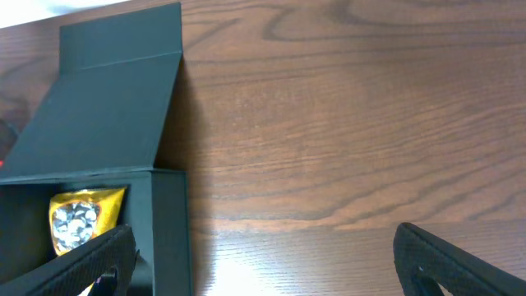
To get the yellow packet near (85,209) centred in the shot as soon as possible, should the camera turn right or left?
left
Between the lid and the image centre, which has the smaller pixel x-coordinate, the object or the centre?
the object
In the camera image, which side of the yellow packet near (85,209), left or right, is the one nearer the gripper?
right
